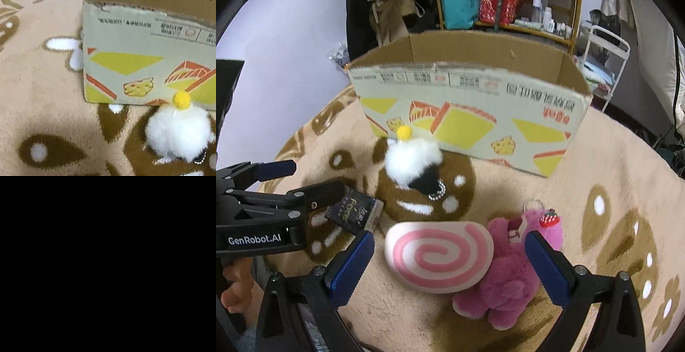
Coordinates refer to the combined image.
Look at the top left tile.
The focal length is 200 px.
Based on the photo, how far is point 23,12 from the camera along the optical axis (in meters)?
0.332

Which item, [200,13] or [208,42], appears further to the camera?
[200,13]

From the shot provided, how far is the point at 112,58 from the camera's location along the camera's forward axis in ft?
0.524

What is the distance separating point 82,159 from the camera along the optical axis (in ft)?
0.571

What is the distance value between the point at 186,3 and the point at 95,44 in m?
0.186

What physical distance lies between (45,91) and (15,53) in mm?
90

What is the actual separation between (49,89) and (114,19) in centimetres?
12.0

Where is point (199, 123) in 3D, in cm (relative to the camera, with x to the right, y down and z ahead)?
(7.7, 2.7, 15.6)

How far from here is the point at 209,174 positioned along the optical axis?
176mm

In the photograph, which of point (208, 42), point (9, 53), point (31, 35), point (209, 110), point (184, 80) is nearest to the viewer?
point (208, 42)

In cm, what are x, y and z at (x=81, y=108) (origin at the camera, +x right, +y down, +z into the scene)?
(-2.7, 2.1, 20.4)

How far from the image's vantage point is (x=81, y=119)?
7.75 inches

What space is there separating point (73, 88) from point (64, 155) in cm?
7.6

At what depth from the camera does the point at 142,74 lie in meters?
0.173

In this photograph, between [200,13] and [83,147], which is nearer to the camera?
[83,147]

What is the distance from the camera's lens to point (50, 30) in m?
0.290

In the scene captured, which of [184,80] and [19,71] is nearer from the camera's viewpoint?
[184,80]

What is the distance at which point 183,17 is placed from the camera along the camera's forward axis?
0.127 metres

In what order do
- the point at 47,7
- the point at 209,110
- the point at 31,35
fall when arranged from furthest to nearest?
the point at 47,7 > the point at 31,35 > the point at 209,110

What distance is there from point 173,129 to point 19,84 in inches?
6.86

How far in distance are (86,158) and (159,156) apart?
70mm

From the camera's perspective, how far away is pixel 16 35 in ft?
0.937

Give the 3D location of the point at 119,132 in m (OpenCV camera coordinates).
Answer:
(0.011, 0.043, 0.196)
